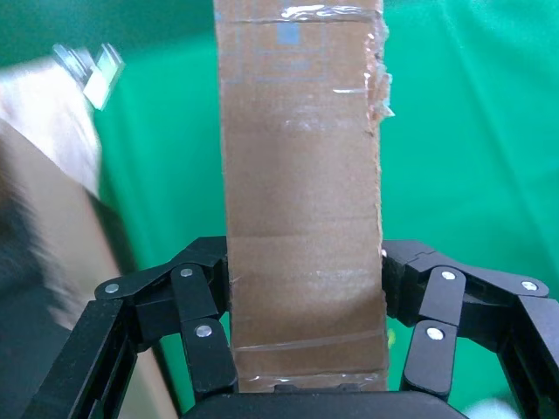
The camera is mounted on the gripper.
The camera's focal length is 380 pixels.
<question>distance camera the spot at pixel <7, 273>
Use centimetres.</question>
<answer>40.3 cm</answer>
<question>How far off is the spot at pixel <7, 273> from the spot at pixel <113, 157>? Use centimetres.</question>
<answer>17.0 cm</answer>
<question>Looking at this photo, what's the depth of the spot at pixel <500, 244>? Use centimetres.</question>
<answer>54.1 cm</answer>
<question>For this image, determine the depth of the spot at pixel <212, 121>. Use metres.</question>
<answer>0.457 m</answer>
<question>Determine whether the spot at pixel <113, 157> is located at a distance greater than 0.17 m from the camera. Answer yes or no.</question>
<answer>Yes</answer>
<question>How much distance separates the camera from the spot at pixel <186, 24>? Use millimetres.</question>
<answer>468 mm</answer>
